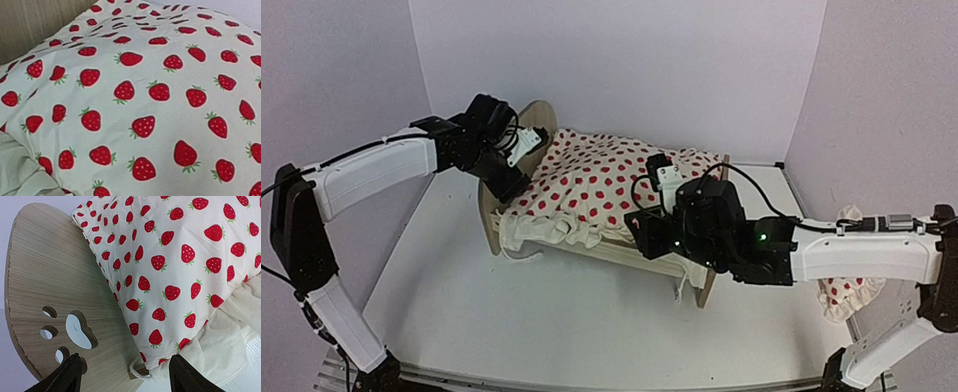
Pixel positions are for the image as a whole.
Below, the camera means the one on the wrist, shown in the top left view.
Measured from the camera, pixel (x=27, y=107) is 25.3cm away.
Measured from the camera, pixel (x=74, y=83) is 24.7cm away.
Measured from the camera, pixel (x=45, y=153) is 24.2cm away.
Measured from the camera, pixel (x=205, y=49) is 26.8cm away.
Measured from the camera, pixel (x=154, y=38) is 27.3cm away.
